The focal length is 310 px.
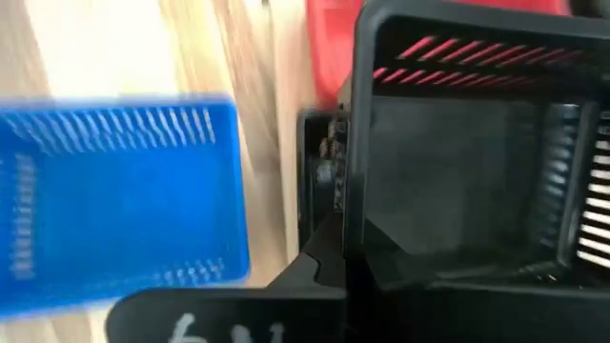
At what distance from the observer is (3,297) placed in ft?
0.59

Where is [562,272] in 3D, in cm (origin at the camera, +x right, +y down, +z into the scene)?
(13.7, 5.3, 16.3)

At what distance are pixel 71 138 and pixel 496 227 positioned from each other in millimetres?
272

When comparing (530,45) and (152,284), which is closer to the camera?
(530,45)

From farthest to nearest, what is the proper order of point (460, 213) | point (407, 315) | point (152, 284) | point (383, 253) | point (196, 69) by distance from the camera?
point (196, 69), point (152, 284), point (460, 213), point (383, 253), point (407, 315)

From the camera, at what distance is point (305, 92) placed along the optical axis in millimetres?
225

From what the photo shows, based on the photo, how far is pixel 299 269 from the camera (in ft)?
0.21

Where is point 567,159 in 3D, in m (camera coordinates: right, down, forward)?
(0.138, -0.007, 0.161)

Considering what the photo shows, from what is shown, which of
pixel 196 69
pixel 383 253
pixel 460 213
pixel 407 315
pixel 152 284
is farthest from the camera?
pixel 196 69

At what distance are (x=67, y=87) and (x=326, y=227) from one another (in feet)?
0.87

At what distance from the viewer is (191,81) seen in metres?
0.26

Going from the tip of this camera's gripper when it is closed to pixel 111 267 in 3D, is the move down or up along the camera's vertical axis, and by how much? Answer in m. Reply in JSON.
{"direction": "down", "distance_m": 0.049}

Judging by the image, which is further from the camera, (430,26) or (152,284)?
(152,284)

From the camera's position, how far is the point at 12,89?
23.9 cm

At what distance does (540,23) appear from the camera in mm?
84

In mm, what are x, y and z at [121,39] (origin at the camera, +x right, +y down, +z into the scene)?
(-158, -114, 261)

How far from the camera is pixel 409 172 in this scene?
0.14m

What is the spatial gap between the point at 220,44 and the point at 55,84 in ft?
0.44

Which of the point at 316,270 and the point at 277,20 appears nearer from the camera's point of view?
the point at 316,270

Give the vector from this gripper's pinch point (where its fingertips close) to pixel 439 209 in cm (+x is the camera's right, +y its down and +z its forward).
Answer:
(5.4, -0.1, 4.0)

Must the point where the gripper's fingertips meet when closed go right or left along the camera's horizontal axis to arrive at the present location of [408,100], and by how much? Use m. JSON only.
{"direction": "right", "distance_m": 0.035}

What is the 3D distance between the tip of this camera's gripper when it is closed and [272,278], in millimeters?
148

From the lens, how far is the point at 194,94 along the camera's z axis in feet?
0.86

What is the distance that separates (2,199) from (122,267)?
8.4 centimetres

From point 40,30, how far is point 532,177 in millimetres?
369

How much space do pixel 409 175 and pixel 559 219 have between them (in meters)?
0.10

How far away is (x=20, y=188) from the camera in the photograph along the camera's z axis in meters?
0.21
